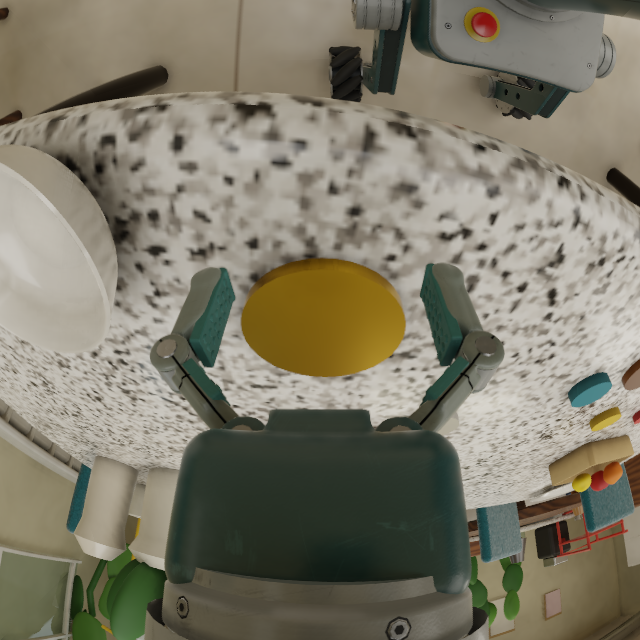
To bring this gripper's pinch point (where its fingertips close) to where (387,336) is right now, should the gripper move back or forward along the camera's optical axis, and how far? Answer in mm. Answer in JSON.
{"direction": "forward", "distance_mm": 69}

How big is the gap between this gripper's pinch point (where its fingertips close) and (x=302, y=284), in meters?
0.042

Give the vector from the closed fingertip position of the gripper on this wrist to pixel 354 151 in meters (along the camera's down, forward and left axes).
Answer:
(-0.052, 0.000, -0.011)

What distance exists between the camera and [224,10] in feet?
1.703

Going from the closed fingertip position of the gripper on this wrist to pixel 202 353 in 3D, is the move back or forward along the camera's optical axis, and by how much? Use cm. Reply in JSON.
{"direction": "back", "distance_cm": 2.1}

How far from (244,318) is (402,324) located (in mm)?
87

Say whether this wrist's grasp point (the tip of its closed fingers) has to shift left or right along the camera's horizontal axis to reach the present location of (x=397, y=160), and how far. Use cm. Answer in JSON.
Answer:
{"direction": "right", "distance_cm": 2.9}

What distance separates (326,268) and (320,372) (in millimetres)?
88

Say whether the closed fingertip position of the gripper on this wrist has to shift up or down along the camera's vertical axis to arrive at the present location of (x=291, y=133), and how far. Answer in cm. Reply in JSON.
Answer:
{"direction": "up", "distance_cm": 5.8}

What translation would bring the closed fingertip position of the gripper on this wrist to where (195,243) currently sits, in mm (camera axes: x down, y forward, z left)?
(-22, 33, 63)

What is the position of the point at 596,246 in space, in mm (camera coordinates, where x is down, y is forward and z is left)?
(-42, 139, -157)

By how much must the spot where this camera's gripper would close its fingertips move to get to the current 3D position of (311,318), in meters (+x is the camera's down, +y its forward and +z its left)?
(0.014, 0.059, 0.007)

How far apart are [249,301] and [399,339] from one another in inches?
3.47

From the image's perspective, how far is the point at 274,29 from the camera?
1.861 ft

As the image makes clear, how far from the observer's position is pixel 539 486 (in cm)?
68.1

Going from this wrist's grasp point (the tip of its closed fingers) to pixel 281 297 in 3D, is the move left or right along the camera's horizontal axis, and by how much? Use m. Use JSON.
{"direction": "left", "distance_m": 0.022}

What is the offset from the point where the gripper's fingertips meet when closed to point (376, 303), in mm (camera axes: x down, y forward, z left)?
(7, 49, -27)

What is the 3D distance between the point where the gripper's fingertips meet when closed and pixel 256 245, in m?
0.052

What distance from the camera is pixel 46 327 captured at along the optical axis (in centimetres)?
15.2

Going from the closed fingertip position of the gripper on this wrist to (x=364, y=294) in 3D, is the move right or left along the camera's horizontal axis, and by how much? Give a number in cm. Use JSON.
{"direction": "right", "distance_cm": 2.0}
